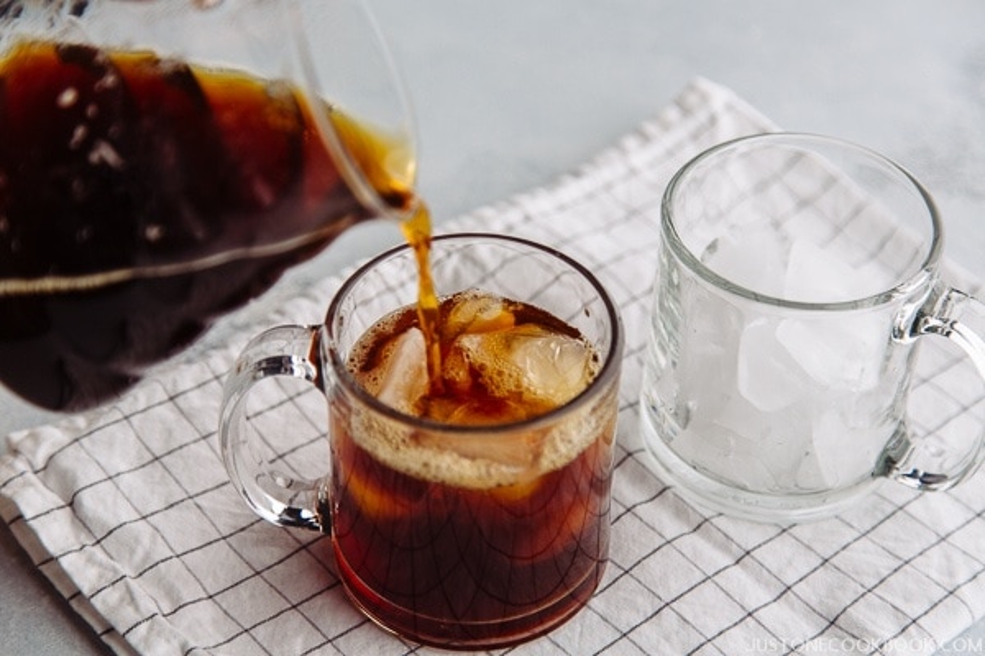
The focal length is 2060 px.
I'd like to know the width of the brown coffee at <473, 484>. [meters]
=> It's about 0.077 meters across.
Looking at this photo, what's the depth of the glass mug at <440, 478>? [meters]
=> It's roughly 0.553 meters from the lens.
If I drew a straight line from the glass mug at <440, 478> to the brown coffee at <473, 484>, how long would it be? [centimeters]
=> ~0.9 centimeters
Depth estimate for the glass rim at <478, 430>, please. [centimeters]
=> That's 54.0 centimeters.
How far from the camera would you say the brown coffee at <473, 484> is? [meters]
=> It's 0.553 meters away.
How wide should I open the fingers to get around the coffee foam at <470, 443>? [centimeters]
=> My estimate is 6.9 centimeters.
